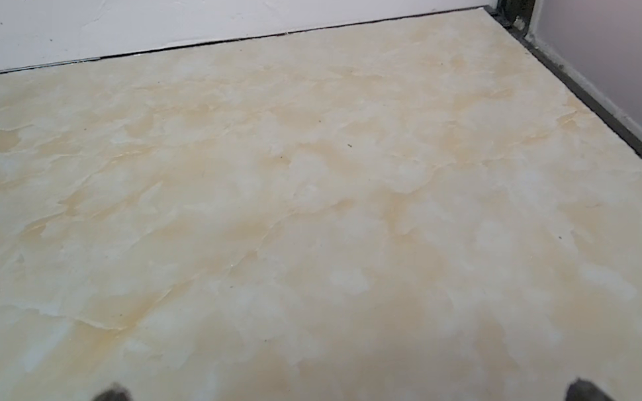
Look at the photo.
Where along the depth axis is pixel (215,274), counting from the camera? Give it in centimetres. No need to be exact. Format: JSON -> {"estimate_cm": 24}
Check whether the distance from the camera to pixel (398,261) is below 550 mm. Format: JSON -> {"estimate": true}
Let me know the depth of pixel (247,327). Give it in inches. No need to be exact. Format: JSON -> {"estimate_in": 9}
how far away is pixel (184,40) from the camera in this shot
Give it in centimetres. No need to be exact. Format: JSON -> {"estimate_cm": 46}
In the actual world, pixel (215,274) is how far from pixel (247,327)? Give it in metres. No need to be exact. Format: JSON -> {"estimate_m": 0.04}
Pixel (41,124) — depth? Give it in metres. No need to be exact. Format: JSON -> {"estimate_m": 0.35}
